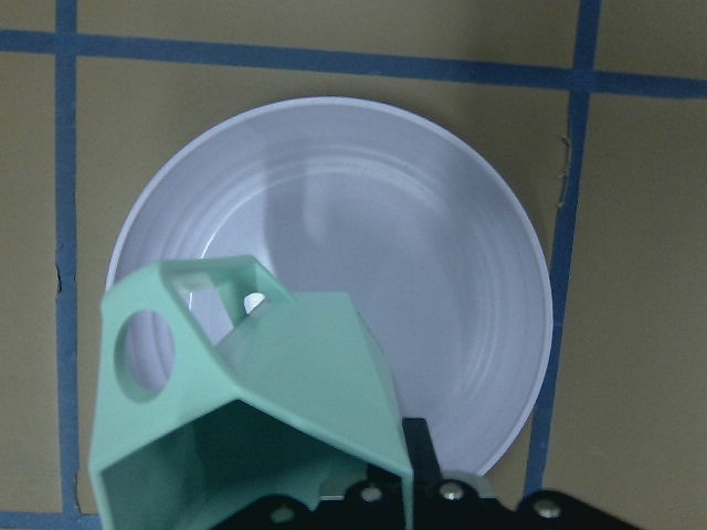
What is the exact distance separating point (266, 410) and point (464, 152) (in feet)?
0.487

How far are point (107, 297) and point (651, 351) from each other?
0.811 feet

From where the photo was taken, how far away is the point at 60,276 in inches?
9.75

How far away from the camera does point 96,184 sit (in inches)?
9.51

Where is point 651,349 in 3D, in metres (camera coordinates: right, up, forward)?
(0.148, -0.041, 0.256)

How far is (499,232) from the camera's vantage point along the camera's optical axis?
232 mm

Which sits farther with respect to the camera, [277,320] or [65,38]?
[65,38]

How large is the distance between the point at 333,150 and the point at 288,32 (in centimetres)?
5.8

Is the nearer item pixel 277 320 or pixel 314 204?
pixel 277 320

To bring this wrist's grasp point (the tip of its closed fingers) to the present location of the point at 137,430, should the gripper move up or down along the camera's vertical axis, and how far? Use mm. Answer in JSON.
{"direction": "up", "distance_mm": 19}

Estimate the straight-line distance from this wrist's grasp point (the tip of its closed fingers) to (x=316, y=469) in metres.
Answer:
0.029

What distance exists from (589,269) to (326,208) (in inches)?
5.17

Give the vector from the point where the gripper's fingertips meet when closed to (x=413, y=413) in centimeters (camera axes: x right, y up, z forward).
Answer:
(1.6, -1.5, 9.3)

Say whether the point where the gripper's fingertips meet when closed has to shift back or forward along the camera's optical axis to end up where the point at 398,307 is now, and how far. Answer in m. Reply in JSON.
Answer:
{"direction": "forward", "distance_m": 0.087}

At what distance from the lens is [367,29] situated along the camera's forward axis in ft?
0.765

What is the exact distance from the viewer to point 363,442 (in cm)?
12.4

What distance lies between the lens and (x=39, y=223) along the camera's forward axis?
0.244 meters

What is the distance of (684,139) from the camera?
242mm

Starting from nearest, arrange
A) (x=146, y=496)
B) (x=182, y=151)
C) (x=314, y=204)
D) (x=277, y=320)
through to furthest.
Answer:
1. (x=146, y=496)
2. (x=277, y=320)
3. (x=182, y=151)
4. (x=314, y=204)

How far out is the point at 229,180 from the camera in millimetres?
232

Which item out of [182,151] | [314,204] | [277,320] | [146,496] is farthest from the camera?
[314,204]

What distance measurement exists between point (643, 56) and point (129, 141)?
24.2 cm

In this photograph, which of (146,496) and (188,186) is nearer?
(146,496)

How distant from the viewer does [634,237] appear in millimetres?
248

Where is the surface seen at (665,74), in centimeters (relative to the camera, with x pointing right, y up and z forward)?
(14.4, 9.0, 23.7)

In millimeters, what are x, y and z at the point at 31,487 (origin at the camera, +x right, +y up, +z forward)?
(-168, -114, 263)

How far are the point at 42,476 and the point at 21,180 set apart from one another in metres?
0.150
